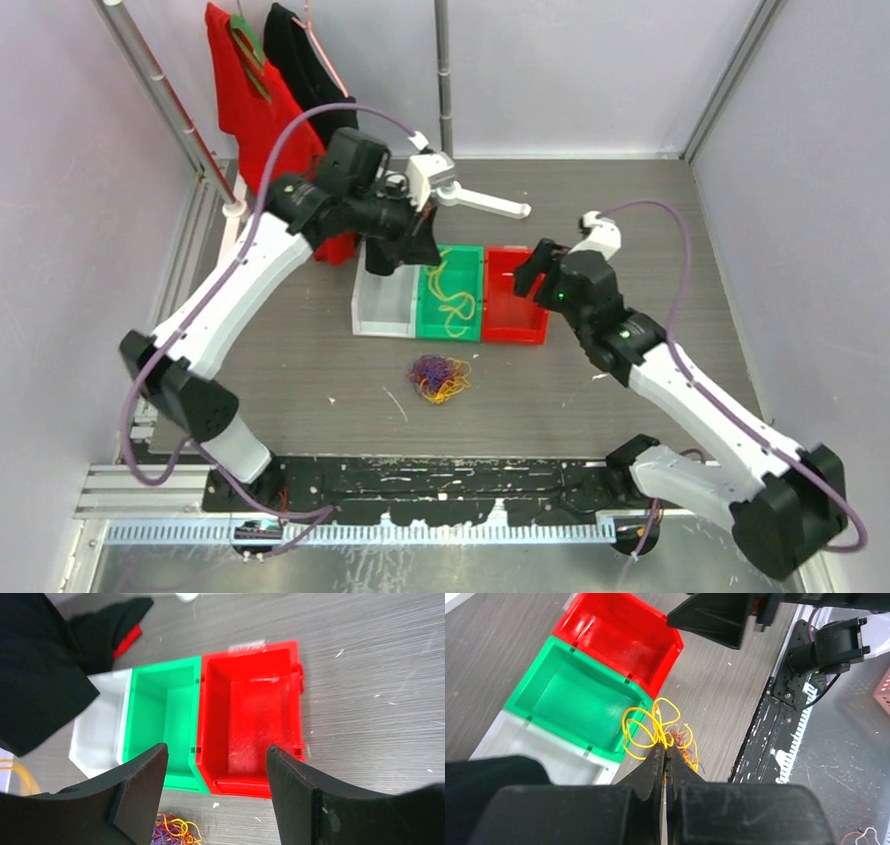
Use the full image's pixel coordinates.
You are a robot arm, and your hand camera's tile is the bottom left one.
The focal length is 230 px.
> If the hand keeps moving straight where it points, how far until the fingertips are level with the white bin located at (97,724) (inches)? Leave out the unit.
7.0
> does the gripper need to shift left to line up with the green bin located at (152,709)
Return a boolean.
true
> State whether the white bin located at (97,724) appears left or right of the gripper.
left
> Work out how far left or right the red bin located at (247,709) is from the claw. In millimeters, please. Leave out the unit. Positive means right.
45
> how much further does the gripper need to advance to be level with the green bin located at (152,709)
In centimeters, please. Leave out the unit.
17.1
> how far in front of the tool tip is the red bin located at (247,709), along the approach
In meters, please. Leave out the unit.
0.150
